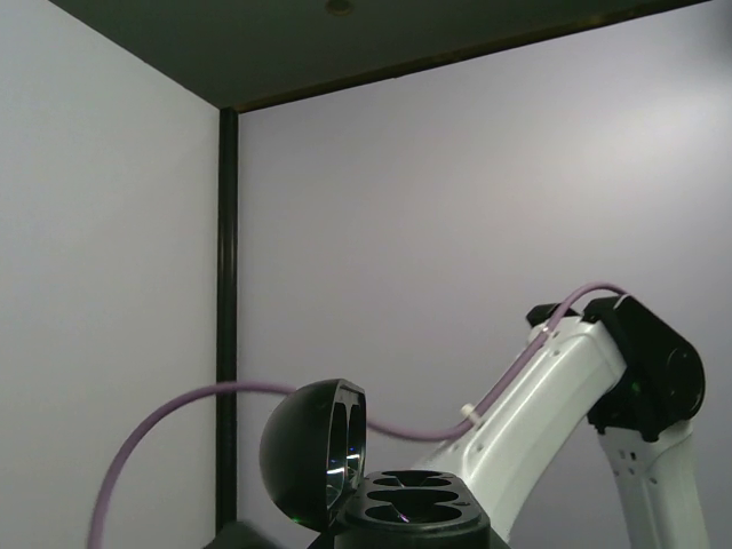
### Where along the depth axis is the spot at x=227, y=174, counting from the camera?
around 106.1 cm

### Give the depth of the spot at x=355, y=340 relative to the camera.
around 90.6 cm

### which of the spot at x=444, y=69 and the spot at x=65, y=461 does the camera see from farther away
the spot at x=444, y=69

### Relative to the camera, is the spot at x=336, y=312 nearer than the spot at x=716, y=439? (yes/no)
no

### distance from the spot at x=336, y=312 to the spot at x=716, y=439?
around 63.3 cm

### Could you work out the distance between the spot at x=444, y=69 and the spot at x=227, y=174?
around 48.8 cm

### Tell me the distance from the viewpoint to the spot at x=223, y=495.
around 95.9 cm

